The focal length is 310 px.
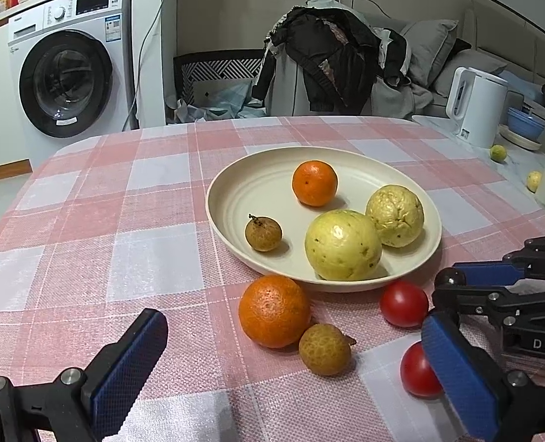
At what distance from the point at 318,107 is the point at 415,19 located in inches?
54.59

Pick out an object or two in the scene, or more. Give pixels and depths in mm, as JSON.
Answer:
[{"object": "longan", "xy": [263, 233], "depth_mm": 217}, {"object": "cloth", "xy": [103, 220], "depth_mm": 262}, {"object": "kettle", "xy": [474, 104], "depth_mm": 701}]

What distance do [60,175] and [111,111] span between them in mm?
995

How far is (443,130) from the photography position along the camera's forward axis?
813 millimetres

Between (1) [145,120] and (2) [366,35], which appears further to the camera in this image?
(1) [145,120]

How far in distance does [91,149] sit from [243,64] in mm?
1509

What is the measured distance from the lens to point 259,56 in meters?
1.640

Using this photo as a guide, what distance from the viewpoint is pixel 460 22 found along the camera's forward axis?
5.282 feet

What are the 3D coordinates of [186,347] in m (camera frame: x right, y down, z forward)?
(-0.053, 0.075, 0.166)

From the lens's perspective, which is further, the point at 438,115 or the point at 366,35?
the point at 438,115

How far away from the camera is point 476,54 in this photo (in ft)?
4.077

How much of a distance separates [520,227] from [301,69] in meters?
0.948

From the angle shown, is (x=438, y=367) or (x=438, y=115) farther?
(x=438, y=115)

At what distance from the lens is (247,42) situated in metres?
1.593

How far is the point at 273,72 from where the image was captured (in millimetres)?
1360

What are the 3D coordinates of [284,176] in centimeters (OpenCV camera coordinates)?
(1.2, -4.6, 31.5)

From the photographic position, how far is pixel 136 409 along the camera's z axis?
0.428 feet

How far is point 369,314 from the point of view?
18.9 cm
